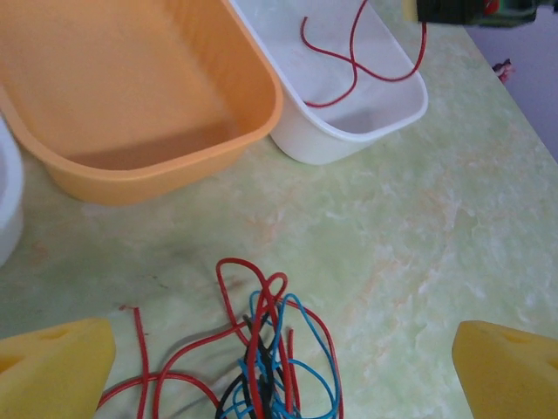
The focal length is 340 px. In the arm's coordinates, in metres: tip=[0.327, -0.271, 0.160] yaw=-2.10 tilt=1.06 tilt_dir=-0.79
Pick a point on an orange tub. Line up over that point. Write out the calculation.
Orange tub: at (136, 98)
Where the gripper would land: (188, 356)
Error right in the image ≈ -0.066 m
Error up in the image ≈ 0.180 m
Image right, in the arm's axes = (cos(yaw), sin(yaw)) = (cos(-2.10), sin(-2.10)) = (-0.505, -0.863)
Image up, in the arm's axes = (-sin(yaw), cos(yaw)) = (0.863, -0.505)
Move = error right * image right + error up * image up = -0.066 * (-0.505, -0.863) + 0.180 * (0.863, -0.505) = (0.189, -0.034) m
Target = tip + move = (0.327, -0.271) + (0.189, -0.034) = (0.516, -0.305) m
Length of the move = sqrt(0.189^2 + (-0.034)^2) = 0.192 m
Lined up before the move (within 0.02 m)? 0.192 >= 0.02, so no
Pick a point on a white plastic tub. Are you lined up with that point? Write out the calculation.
White plastic tub: at (315, 135)
Where the gripper would land: (188, 356)
Error right in the image ≈ 0.065 m
Error up in the image ≈ 0.155 m
Image right, in the arm's axes = (cos(yaw), sin(yaw)) = (cos(-2.10), sin(-2.10)) = (-0.505, -0.863)
Image up, in the arm's axes = (-sin(yaw), cos(yaw)) = (0.863, -0.505)
Move = error right * image right + error up * image up = 0.065 * (-0.505, -0.863) + 0.155 * (0.863, -0.505) = (0.101, -0.134) m
Target = tip + move = (0.327, -0.271) + (0.101, -0.134) = (0.428, -0.405) m
Length of the move = sqrt(0.101^2 + (-0.134)^2) = 0.168 m
Lined up (within 0.02 m)? 0.168 >= 0.02, so no
